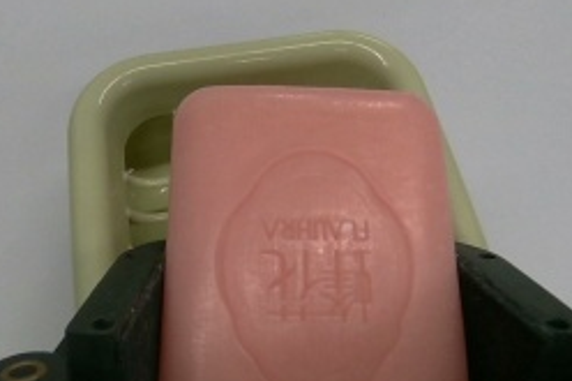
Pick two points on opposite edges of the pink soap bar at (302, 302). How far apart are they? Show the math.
True span ≈ 4.5 cm
Endpoints: (164, 302), (457, 302)
Span in the image = 457 - 164 = 293 px
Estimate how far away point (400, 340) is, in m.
0.07
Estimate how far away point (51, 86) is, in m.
0.16
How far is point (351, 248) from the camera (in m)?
0.07
